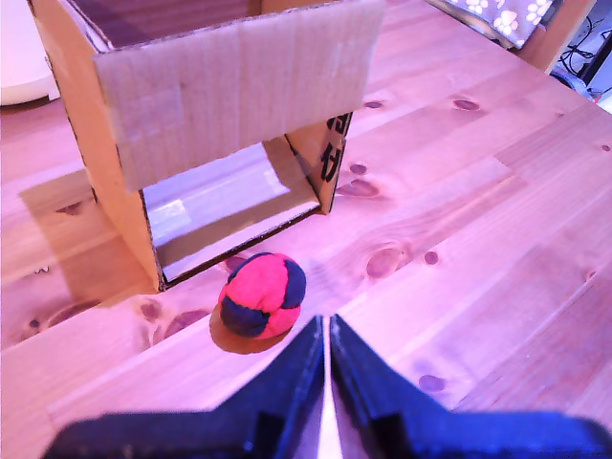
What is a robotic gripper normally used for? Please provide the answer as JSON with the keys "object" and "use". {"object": "robotic gripper", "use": "grasping and holding objects"}
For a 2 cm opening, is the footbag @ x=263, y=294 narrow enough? no
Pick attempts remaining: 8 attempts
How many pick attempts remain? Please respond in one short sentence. There are 8 pick attempts remaining.
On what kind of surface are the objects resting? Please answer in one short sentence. The objects are resting on a wooden surface with visible knots.
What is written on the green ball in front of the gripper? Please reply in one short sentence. The ball in front of the gripper is red and dark blue rather than green, and no writing is visible on it.
